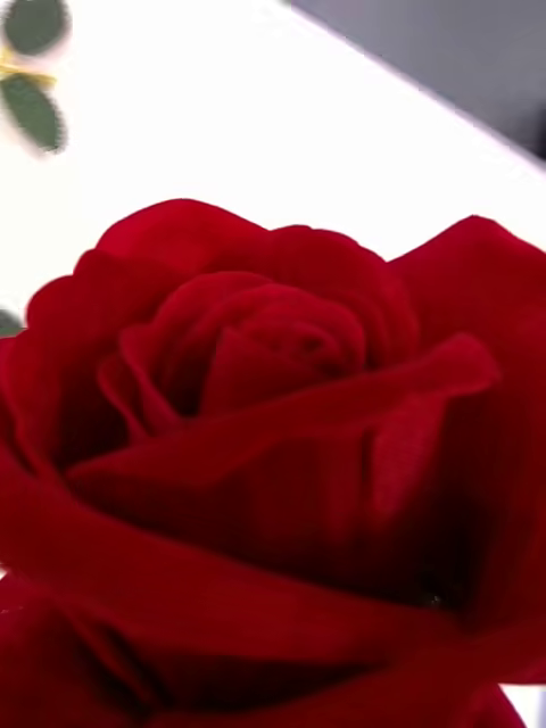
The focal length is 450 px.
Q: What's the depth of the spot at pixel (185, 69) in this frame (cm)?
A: 28.0 cm.
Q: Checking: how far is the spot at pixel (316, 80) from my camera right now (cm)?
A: 31.9 cm.
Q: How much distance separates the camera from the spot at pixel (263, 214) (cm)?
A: 30.6 cm.
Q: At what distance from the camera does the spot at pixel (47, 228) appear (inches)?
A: 9.9 in.
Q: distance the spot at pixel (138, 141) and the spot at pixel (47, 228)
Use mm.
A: 77 mm.
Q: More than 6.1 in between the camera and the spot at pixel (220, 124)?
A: Yep.
